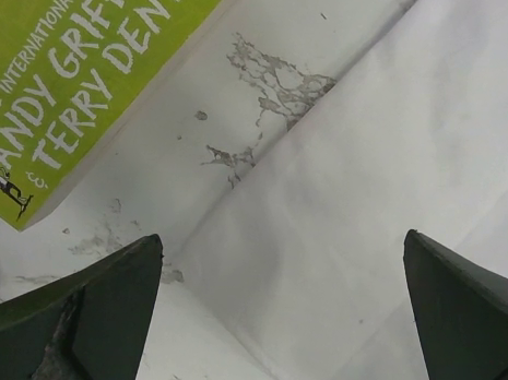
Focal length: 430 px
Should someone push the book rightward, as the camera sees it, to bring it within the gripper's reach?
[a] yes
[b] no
[a]
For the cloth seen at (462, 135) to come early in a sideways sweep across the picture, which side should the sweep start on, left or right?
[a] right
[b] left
[a]
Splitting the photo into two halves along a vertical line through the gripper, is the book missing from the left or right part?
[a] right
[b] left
[a]
